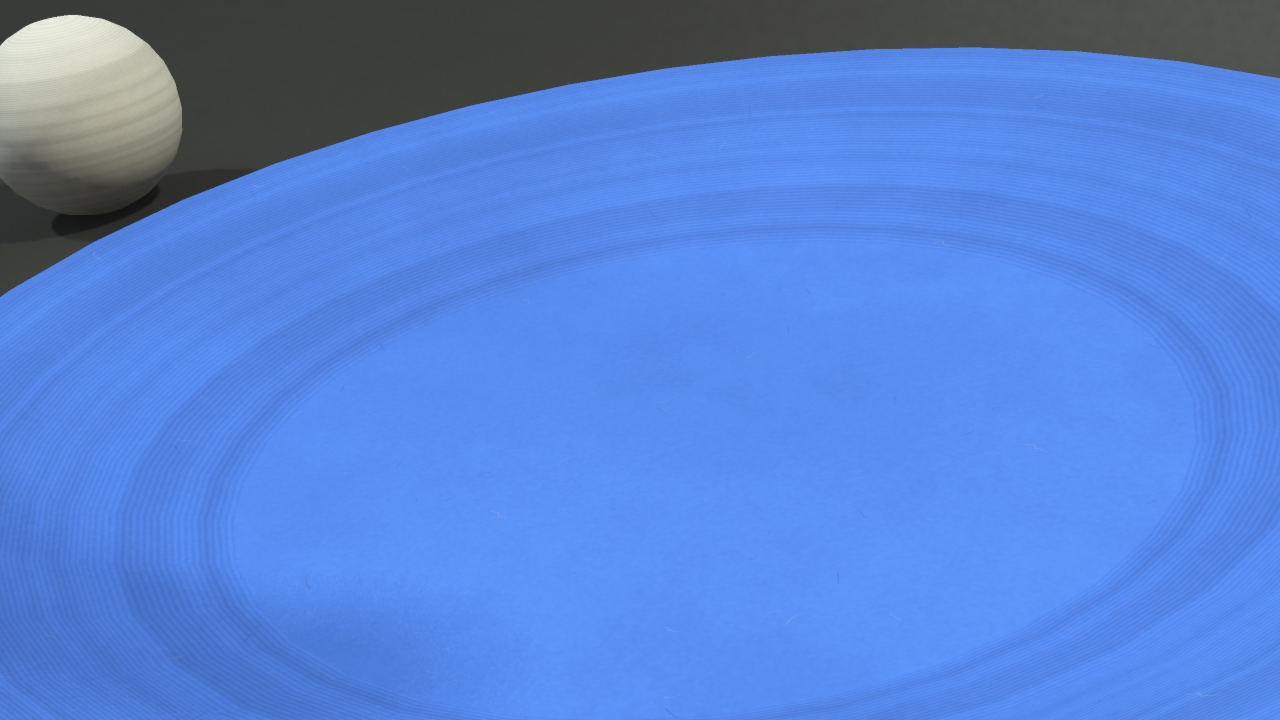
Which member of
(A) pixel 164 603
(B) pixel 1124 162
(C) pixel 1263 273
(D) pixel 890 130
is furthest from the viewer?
(D) pixel 890 130

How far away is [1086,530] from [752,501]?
0.135ft

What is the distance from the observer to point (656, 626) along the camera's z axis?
189mm

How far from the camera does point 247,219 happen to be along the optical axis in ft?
0.955

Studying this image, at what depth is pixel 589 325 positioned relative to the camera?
26.7cm

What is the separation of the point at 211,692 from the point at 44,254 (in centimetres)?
19.6

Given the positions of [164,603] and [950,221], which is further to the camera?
[950,221]

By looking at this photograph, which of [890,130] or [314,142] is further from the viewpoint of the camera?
[314,142]

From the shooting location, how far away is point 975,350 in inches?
9.43

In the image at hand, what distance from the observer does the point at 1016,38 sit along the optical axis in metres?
0.391

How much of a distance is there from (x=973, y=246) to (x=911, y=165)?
0.026 meters

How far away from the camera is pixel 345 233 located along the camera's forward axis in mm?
293

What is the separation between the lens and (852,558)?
196 millimetres

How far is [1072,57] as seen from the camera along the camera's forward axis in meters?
0.295

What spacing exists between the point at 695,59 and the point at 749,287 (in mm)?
156

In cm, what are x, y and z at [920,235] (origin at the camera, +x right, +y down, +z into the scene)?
(4.7, -2.1, 27.8)

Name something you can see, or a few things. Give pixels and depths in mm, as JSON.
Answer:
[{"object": "ball", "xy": [85, 115], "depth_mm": 344}]

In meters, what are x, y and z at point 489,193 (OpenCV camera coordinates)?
(-0.027, -0.030, 0.303)
